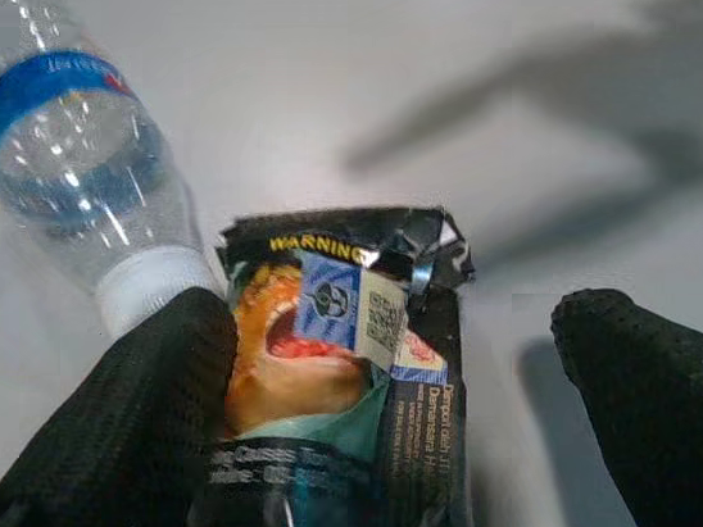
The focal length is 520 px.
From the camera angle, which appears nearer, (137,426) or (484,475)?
(137,426)

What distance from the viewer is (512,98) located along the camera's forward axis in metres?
0.177

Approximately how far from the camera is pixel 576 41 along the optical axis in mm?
188

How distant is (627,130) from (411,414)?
0.387 ft

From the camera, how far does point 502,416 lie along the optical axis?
115mm

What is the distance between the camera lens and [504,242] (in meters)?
0.141

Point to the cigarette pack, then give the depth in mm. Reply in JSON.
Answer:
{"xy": [348, 403], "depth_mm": 91}

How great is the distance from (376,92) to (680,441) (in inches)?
6.02

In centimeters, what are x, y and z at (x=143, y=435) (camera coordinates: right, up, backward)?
(-2.6, -2.2, -6.5)

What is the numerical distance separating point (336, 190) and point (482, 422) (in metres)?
0.084

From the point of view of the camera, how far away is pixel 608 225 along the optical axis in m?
0.138

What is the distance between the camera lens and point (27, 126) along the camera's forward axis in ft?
0.440

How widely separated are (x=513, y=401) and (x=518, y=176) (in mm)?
71

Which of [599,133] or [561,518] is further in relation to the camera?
[599,133]

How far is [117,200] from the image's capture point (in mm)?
133

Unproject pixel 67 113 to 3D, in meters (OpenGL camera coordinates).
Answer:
(-0.074, 0.039, -0.136)

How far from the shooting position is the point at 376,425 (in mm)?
92

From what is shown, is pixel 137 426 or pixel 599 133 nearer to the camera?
pixel 137 426
